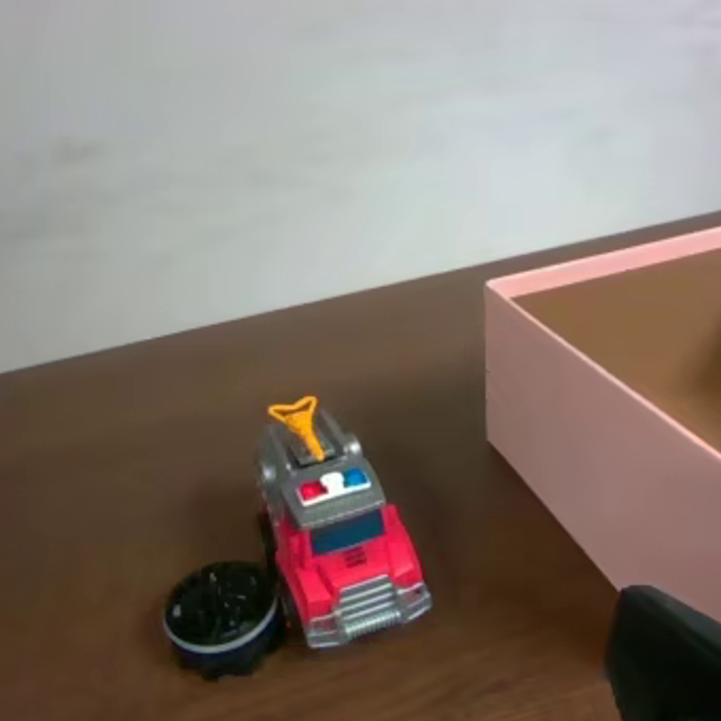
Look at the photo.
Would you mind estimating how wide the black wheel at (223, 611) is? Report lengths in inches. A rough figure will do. around 2in
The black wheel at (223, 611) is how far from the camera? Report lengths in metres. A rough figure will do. around 0.30m
